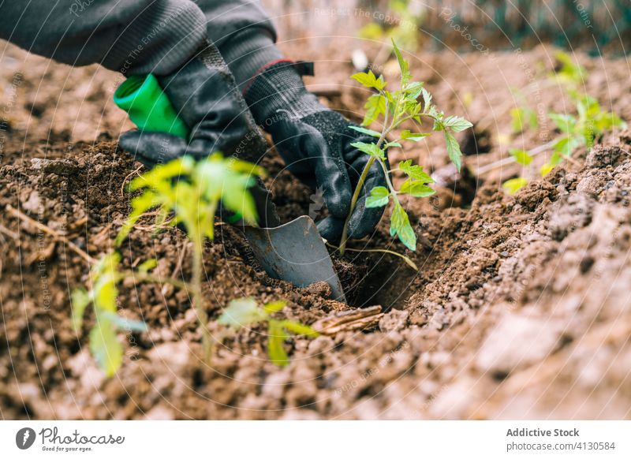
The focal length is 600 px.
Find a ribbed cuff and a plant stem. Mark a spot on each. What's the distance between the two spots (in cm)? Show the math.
Ribbed cuff: pixel (280, 95), depth ≈ 58.2 cm
Plant stem: pixel (360, 182), depth ≈ 52.5 cm
Gap across the image ≈ 11.6 cm
Depth gap = 58.2 − 52.5 = 5.7 cm
Distance = √(gap across the image² + depth gap²) = √(11.6² + 5.7²) = 12.9 cm
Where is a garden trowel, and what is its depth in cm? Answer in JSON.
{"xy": [266, 244], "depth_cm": 55.2}
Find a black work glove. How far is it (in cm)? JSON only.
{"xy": [205, 122], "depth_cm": 51.3}
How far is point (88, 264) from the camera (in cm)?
45.2
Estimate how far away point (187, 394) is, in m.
0.403
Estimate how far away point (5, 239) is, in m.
0.452
